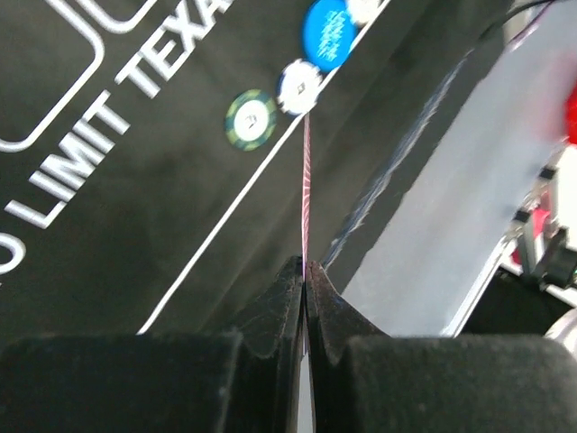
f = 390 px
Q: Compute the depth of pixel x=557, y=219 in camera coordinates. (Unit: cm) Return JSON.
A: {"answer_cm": 88.8}
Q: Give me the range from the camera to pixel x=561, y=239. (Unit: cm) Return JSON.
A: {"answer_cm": 93.4}
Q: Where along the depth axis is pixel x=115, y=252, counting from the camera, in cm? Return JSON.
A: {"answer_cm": 24.5}
